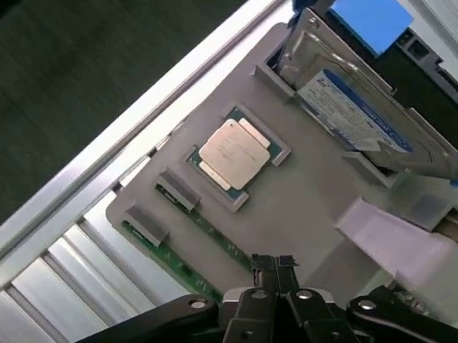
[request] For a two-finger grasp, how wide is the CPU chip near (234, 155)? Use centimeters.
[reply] 4.4 cm wide.
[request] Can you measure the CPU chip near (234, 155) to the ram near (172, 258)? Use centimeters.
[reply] approx 9.1 cm
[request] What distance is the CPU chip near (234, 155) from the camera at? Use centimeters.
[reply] I'd say 26.9 cm.
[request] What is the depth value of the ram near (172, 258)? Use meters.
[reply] The ram near (172, 258) sits about 0.273 m away.
